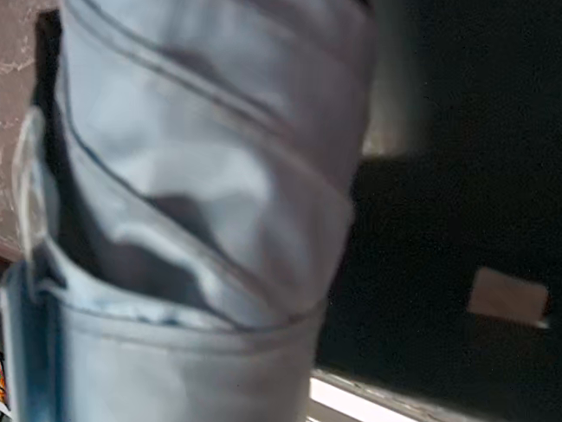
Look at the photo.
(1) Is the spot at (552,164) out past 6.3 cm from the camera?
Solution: Yes.
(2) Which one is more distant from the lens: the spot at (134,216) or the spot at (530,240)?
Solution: spot at (530,240)
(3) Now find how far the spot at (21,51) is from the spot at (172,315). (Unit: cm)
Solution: 21.7
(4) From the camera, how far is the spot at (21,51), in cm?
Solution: 24.3
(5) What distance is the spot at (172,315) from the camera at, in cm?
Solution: 6.7
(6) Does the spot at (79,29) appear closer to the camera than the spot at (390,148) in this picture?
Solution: Yes.
